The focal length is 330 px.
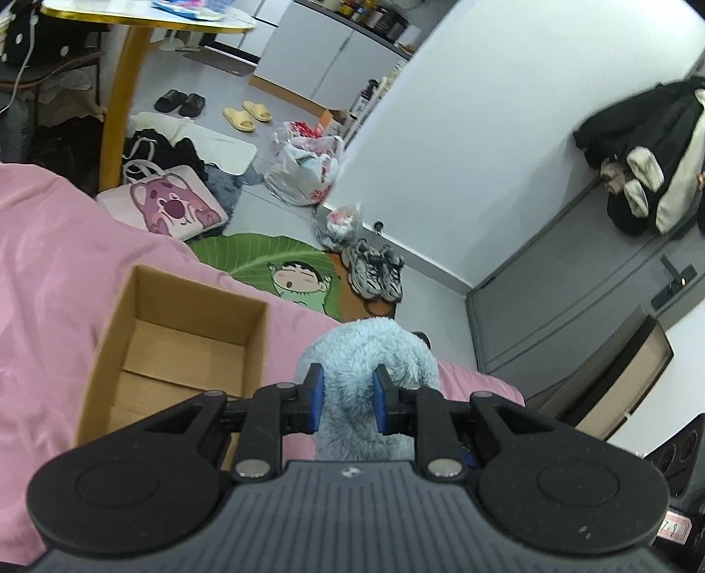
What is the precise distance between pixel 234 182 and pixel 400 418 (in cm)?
129.3

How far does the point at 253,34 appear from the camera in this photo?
1934 mm

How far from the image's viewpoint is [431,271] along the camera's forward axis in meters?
1.536

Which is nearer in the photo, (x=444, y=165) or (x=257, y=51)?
(x=444, y=165)

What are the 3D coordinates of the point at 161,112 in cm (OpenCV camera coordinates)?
(-90.8, -88.6, 122.6)

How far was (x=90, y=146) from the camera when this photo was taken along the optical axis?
0.723m

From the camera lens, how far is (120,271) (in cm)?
32.9

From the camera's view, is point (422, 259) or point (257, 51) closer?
point (422, 259)

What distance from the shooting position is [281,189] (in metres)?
1.272

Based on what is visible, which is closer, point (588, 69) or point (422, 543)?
point (422, 543)

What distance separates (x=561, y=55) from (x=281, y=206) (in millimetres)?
1263

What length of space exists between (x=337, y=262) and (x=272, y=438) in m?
1.192

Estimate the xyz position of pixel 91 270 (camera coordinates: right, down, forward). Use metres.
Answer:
(-0.310, -0.029, 0.306)

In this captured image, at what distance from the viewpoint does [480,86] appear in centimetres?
92.9

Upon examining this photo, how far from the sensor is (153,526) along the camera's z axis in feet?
0.126

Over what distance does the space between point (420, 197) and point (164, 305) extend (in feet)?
3.856

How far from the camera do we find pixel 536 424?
0.075 m

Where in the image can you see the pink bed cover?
[52,264]
